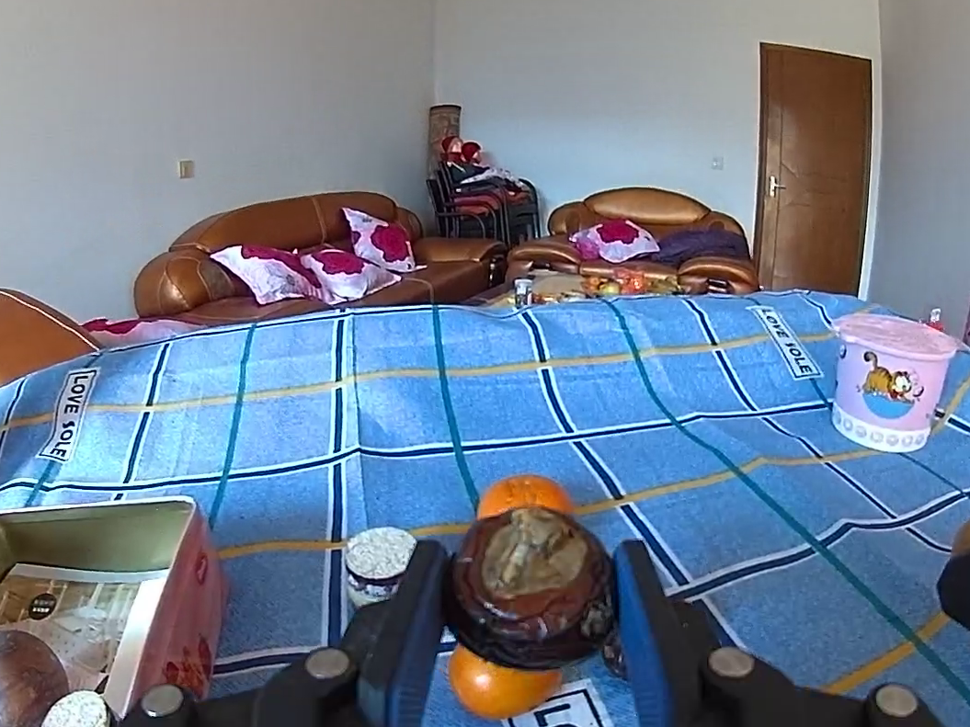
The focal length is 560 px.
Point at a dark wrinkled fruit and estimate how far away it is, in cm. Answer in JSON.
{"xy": [527, 600], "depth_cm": 10.4}
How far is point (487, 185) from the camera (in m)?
3.76
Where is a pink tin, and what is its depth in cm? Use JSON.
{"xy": [895, 360], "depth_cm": 33.1}
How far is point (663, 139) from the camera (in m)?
3.75
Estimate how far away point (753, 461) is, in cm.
33.3
